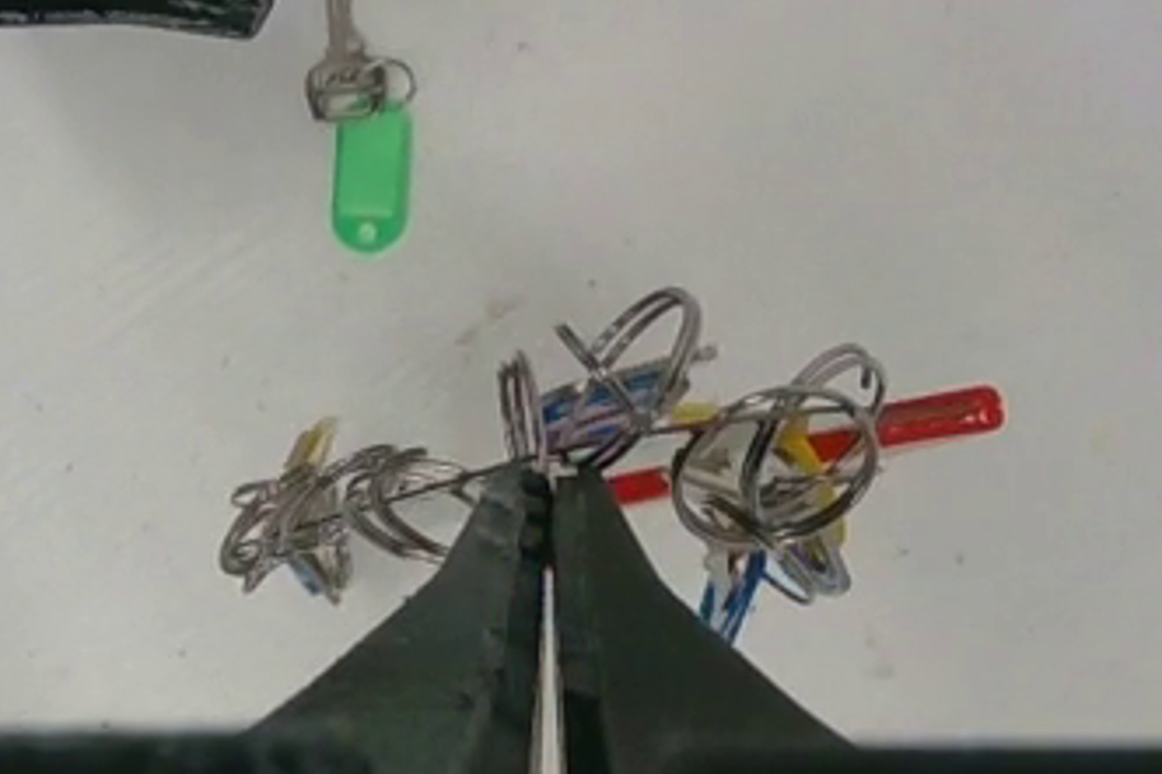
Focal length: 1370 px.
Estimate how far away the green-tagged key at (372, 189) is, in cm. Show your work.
Physical size ~ 4.2 cm
Opposite edges: (372, 113), (372, 250)
Size in the image = 250 - 113 = 137 px
Distance = focal length * physical size / size in the image = 1370 * 4.2 / 137 = 42.0 cm
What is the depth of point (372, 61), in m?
0.42
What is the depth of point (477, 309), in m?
0.41
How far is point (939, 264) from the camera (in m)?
0.41
